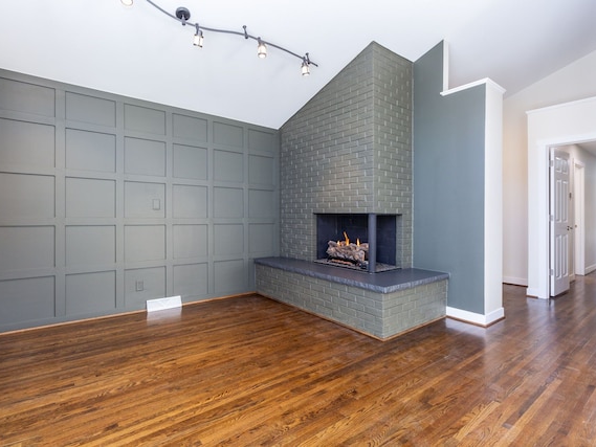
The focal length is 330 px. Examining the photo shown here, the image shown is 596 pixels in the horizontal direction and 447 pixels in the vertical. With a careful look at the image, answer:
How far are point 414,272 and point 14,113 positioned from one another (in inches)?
173

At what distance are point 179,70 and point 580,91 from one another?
5.27m

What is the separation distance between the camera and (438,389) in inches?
84.7

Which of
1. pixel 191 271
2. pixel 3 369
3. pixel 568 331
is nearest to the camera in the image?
pixel 3 369

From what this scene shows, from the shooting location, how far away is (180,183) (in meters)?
4.08

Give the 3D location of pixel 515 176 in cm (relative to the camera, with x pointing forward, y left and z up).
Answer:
(521, -341, 74)

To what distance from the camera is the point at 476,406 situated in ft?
6.48

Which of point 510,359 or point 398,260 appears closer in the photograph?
point 510,359

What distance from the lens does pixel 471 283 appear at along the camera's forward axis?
349 cm

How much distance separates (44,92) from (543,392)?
16.1ft

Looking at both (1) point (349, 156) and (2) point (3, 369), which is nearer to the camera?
(2) point (3, 369)

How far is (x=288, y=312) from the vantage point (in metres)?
3.87

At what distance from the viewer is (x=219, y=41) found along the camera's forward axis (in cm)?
331

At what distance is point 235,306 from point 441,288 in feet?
8.04

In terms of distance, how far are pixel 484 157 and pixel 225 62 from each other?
116 inches

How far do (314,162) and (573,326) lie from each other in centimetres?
333

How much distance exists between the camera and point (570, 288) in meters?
5.12

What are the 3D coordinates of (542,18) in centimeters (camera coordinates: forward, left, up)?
(359, -263, 222)

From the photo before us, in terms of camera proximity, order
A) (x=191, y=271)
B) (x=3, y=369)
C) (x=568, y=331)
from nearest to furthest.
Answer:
(x=3, y=369) → (x=568, y=331) → (x=191, y=271)

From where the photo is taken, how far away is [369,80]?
3.63 metres

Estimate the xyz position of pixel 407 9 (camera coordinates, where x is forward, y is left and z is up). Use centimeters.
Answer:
(326, -109, 212)

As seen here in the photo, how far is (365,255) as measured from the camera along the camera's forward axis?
409cm

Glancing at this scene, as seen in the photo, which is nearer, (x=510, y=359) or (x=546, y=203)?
(x=510, y=359)
